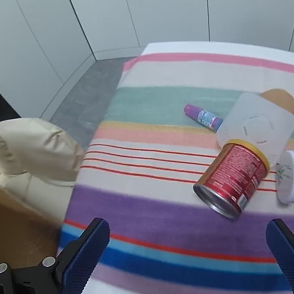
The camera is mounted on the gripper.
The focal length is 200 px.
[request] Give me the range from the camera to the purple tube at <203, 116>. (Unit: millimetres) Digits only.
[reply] 248
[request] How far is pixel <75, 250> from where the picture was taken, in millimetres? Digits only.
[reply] 77
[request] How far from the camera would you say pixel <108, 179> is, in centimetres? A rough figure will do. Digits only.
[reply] 25
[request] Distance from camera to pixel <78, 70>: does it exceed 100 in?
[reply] No
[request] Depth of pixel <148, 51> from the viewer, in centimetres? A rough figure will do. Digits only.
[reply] 41
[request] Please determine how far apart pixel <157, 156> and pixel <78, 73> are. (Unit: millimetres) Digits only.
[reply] 1321
